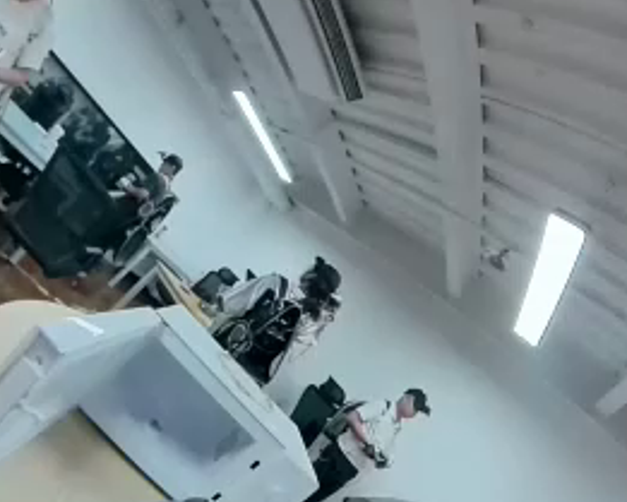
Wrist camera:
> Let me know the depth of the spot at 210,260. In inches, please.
It's about 190.3 in away.
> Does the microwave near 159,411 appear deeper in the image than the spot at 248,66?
No.
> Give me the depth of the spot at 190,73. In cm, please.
Looks like 395.8 cm.
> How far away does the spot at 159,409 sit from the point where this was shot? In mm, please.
746 mm or so.
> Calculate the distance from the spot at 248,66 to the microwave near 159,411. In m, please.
Around 4.105 m.
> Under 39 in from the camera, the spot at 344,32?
No.
